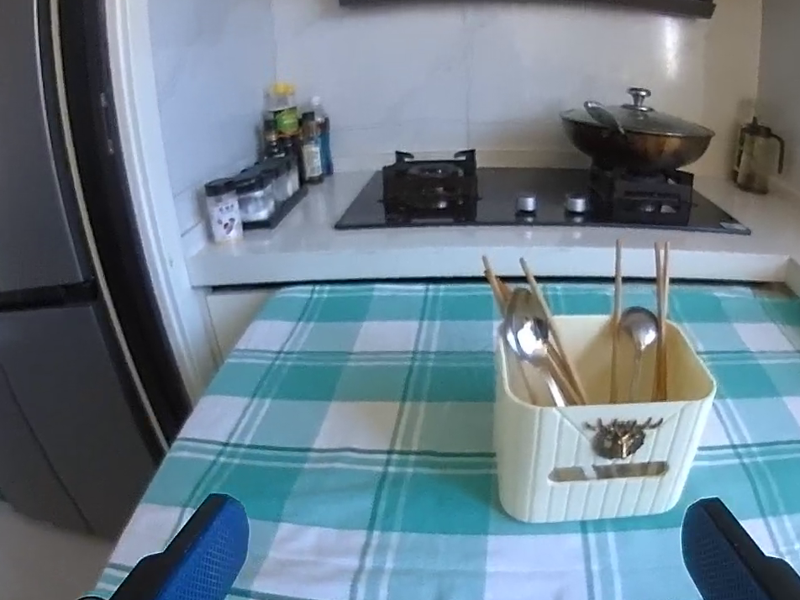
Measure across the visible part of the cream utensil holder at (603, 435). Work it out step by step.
Physical size ≈ 17.5 cm
Edges: (605, 316), (605, 518)
Size in the image = 518 - 316 = 202 px
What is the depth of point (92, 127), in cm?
58.1
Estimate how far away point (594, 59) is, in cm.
110.8
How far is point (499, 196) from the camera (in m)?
0.994
